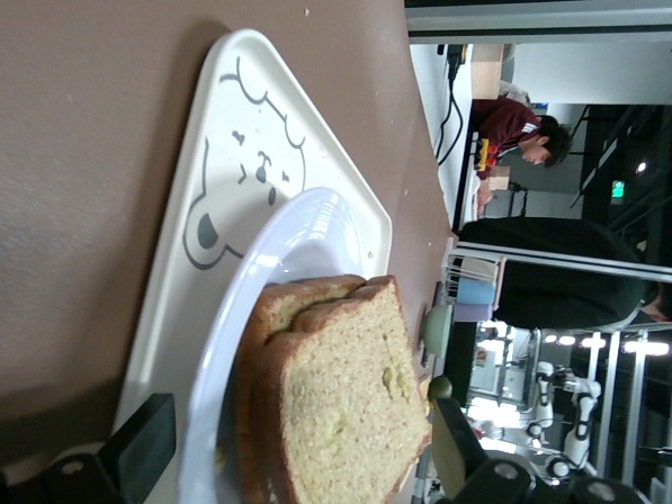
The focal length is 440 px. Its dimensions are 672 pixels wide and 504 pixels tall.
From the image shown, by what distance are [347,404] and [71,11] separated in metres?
0.194

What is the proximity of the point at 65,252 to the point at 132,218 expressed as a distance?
1.16 inches

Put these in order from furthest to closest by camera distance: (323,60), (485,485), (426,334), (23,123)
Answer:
(426,334), (323,60), (23,123), (485,485)

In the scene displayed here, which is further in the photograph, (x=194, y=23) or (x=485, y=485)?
(x=194, y=23)

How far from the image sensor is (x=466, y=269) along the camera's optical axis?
4.486ft

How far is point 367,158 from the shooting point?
0.442 metres

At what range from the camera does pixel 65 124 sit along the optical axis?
0.133m

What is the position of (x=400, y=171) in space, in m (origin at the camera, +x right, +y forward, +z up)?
(0.086, 0.590, 0.108)

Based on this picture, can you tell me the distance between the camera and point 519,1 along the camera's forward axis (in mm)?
397

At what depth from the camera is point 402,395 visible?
0.273 metres

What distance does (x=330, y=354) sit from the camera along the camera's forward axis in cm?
21.4

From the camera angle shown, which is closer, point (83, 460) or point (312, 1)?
point (83, 460)

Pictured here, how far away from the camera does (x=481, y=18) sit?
0.411 m

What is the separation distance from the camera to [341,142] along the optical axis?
36.5 cm

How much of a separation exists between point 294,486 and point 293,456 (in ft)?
0.039

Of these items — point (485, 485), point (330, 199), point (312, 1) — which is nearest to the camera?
point (485, 485)

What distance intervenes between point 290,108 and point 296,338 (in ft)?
0.464

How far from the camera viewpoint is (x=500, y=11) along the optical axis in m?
0.403

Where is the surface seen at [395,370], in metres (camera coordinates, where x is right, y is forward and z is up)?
(0.037, 0.270, -0.074)

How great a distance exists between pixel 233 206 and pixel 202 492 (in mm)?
129

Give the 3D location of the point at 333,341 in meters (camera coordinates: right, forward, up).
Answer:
(-0.001, 0.219, -0.045)

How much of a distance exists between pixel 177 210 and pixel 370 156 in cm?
30.1

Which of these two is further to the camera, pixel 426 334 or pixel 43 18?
pixel 426 334
